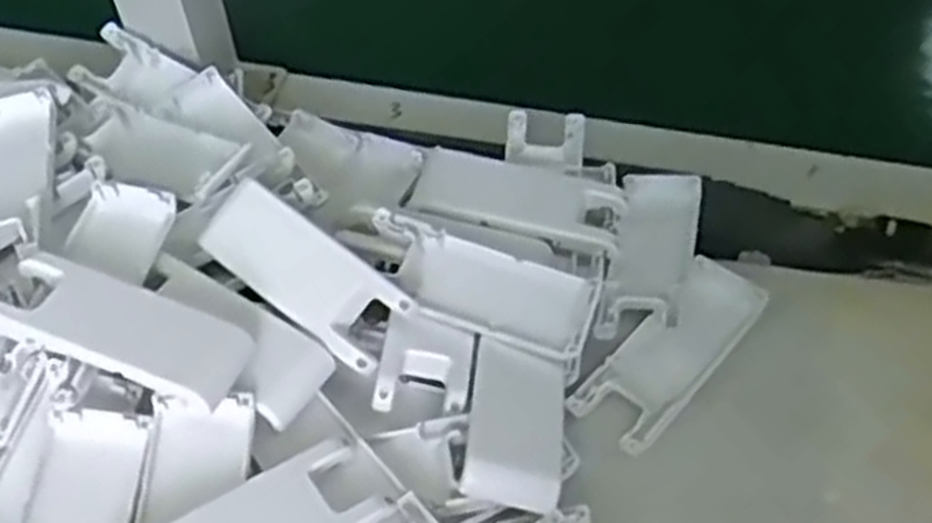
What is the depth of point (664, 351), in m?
0.44
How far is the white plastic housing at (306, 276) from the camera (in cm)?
43.3
